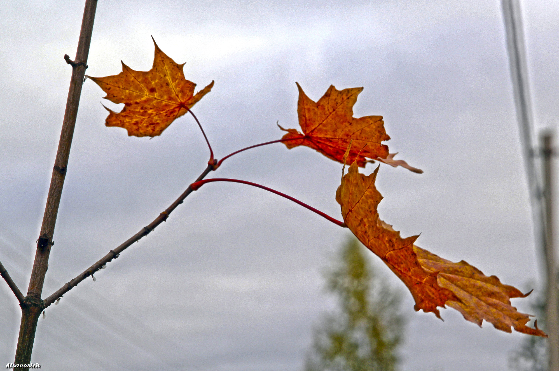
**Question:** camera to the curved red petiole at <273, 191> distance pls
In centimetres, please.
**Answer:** It's roughly 35.3 cm from the lens.

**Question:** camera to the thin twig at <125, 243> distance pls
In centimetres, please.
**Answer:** It's roughly 34.3 cm from the lens.

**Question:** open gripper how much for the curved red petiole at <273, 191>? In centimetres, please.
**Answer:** Approximately 0.2 cm.

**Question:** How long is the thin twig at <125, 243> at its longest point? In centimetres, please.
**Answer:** Around 11.7 cm long.

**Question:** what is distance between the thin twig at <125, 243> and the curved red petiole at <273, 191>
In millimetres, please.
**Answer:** I'd say 82 mm.

